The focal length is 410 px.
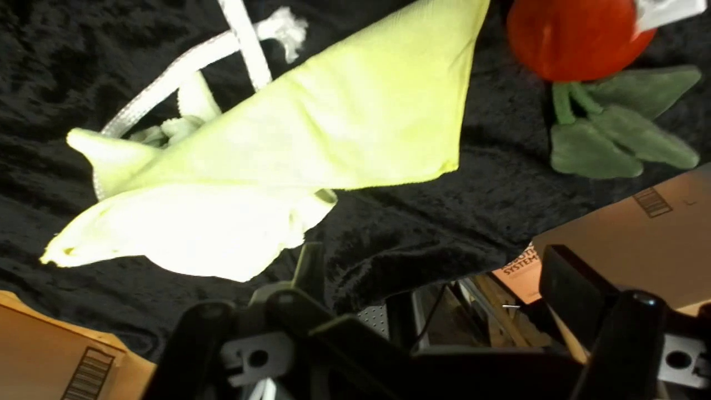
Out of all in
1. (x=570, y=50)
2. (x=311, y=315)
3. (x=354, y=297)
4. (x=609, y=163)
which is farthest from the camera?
(x=354, y=297)

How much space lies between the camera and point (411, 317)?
15.61 inches

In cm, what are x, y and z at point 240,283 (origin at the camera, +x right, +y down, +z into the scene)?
(-13.1, 9.2, 45.8)

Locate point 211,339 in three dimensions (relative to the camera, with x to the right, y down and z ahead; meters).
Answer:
(-0.034, 0.032, 0.096)

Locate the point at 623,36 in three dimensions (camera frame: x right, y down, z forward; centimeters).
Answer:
(13.5, -8.3, 20.6)

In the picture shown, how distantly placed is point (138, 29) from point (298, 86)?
0.370 ft

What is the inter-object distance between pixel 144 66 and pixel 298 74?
111mm

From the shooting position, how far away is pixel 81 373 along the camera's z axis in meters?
0.508

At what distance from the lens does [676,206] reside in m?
0.773

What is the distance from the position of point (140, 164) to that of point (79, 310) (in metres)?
0.305

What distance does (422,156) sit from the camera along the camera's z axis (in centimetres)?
30.4

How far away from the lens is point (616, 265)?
74.5 cm

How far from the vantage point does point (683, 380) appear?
113mm

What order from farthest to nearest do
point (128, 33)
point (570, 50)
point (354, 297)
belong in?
1. point (354, 297)
2. point (128, 33)
3. point (570, 50)

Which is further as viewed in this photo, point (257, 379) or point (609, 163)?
point (609, 163)

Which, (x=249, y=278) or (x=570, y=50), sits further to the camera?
(x=249, y=278)

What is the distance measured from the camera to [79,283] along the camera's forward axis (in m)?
0.454

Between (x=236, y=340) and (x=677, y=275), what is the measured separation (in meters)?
0.814

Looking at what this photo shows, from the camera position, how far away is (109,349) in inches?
21.52

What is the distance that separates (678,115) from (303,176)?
29.7cm

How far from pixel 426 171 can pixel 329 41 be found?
11.6 centimetres

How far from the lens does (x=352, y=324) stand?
96 mm

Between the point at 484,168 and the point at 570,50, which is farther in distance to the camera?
the point at 484,168
